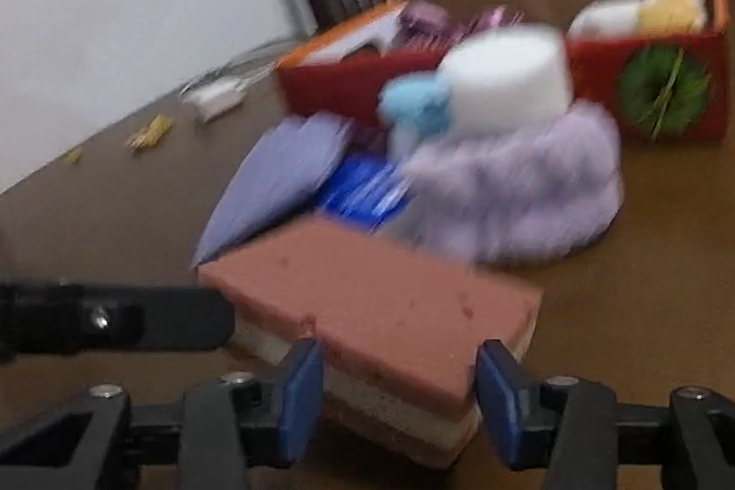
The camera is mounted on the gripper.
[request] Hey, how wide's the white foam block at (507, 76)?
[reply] 5.7 cm
